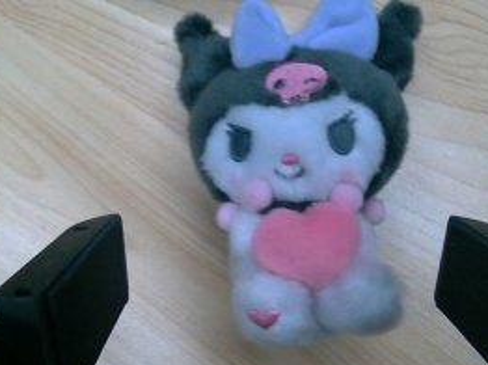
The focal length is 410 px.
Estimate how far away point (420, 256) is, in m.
0.163
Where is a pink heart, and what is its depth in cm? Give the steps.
Location: (306, 244)
Opposite edges: (263, 220), (350, 258)
Apparent size = √((350 − 263)² + (258 − 220)²) = 95 px
True size ≈ 2.7 cm
Depth = focal length × true size ÷ apparent size = 410 × 2.7 ÷ 95 = 11.7 cm
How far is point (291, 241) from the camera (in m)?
0.113
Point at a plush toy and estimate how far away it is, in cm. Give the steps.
Location: (291, 97)
Opposite edges: (298, 34), (298, 343)
Apparent size = 343 − 34 = 309 px
True size ≈ 10.0 cm
Depth = focal length × true size ÷ apparent size = 410 × 10.0 ÷ 309 = 13.3 cm
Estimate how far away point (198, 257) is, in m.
0.163
